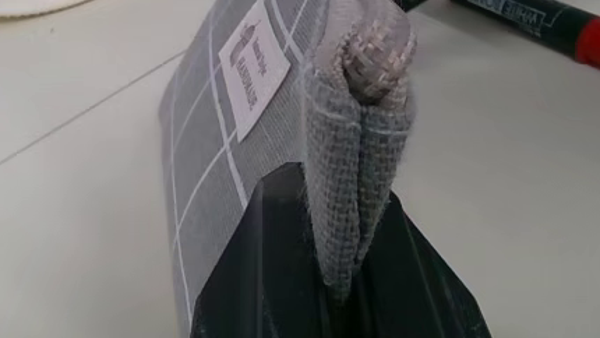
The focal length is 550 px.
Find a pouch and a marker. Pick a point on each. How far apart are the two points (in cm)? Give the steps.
Pouch: pixel (247, 77), depth ≈ 14.4 cm
Marker: pixel (556, 28), depth ≈ 23.2 cm
Offset in the image plane ≈ 13.2 cm
Depth offset = 23.2 − 14.4 = 8.8 cm
Distance = √(offset in the image plane² + depth offset²) = √(13.2² + 8.8²) = 15.9 cm
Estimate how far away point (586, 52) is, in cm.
22.1
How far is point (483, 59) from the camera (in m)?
0.241
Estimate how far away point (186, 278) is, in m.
0.160
